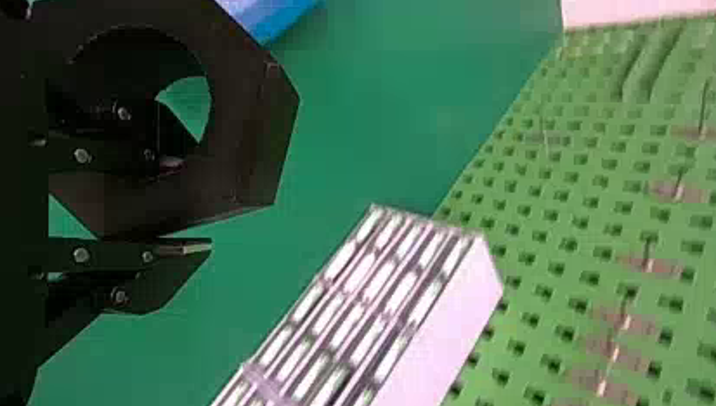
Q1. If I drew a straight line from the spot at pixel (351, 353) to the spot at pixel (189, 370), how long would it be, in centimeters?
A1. It's about 22.5 cm.

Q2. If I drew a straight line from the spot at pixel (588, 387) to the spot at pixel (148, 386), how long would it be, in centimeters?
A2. It's about 56.7 cm.

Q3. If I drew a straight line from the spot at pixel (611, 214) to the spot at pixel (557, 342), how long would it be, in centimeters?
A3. It's about 24.8 cm.

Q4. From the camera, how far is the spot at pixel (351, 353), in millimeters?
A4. About 487 mm from the camera.

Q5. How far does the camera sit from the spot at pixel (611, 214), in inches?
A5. Roughly 24.3 in from the viewpoint.

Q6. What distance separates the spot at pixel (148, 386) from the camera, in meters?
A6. It's 0.478 m away.

